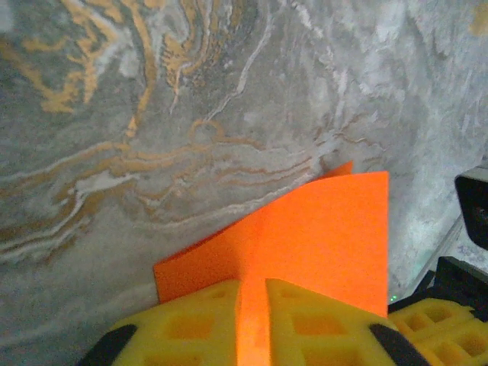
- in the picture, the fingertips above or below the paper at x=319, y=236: Below.
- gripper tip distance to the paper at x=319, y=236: 45 mm.
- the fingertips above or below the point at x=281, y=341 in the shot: Above.
